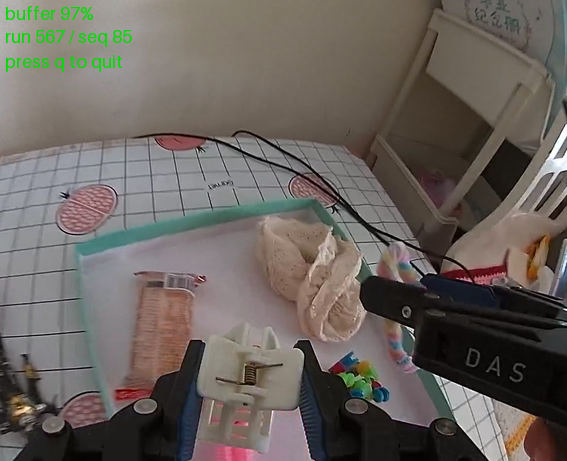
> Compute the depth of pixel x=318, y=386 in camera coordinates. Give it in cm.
8.4 cm
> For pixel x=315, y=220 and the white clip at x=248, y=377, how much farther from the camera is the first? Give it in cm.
21.7 cm
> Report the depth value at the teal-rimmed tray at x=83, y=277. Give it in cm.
20.1 cm
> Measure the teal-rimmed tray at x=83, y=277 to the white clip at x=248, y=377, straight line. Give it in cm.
18.0 cm
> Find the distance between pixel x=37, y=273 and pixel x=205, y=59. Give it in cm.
34.0 cm
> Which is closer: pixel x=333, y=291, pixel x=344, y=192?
pixel x=333, y=291
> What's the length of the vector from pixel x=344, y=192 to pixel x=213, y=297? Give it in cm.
23.0 cm
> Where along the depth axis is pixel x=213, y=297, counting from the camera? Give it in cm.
23.5 cm
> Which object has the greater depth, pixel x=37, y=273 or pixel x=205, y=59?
pixel x=205, y=59
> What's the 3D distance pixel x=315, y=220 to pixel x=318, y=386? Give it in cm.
23.7 cm
